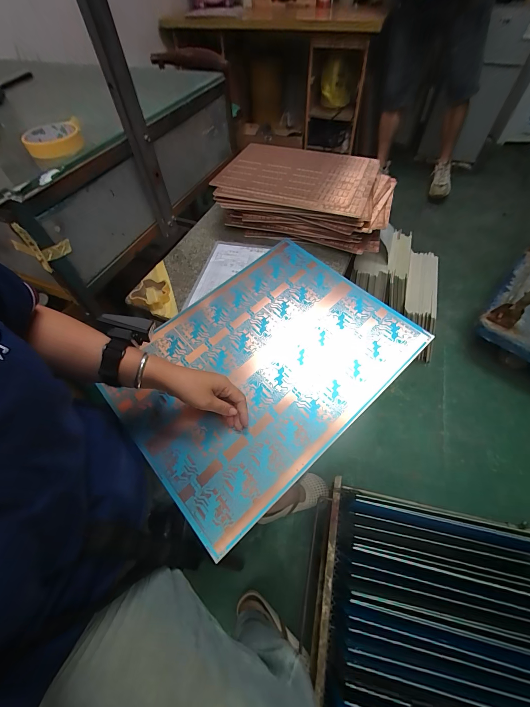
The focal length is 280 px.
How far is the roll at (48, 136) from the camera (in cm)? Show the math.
Opposite edges: (21, 142), (80, 127)
Real span: about 10.0 cm
Span in pixels = sqrt((80 - 21)^2 + (142 - 127)^2) = 61 px
Distance = focal length * real span / span in pixels = 280 * 10.0 / 61 = 45.9 cm
